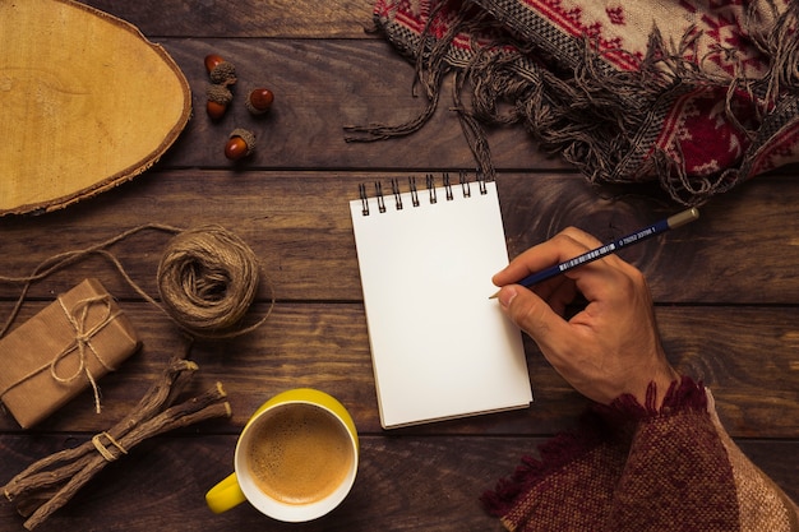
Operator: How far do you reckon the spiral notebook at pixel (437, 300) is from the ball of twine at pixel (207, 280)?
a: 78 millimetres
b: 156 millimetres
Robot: b: 156 millimetres
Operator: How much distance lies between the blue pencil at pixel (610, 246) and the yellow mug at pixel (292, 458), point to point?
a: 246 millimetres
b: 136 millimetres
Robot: a: 246 millimetres
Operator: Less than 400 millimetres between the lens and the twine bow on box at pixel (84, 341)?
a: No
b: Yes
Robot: a: No
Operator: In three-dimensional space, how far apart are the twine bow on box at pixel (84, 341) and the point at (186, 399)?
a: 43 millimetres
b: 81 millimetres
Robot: b: 81 millimetres
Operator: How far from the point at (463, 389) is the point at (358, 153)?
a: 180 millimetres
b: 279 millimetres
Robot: a: 180 millimetres
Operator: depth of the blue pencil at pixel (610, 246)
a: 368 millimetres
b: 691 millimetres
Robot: b: 691 millimetres
